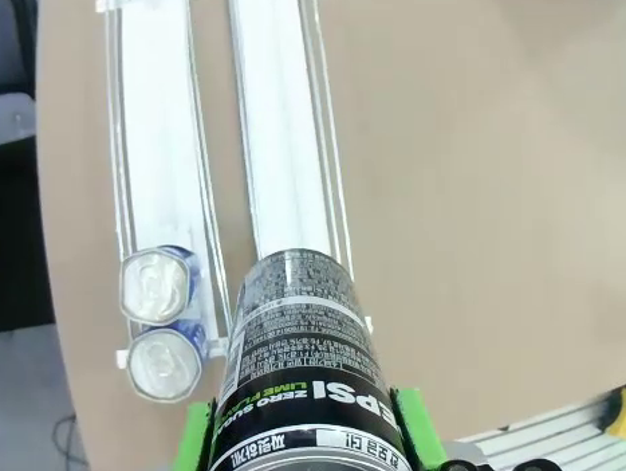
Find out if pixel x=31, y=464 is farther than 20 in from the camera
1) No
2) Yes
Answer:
2)
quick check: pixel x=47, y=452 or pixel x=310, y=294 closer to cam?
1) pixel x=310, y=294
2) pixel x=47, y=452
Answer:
1)
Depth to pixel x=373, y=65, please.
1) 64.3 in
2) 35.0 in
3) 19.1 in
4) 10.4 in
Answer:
3)
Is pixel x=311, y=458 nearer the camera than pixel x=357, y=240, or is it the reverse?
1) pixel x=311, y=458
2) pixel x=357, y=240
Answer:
1)
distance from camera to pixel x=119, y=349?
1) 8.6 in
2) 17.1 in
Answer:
2)
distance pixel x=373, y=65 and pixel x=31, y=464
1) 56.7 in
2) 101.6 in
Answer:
1)
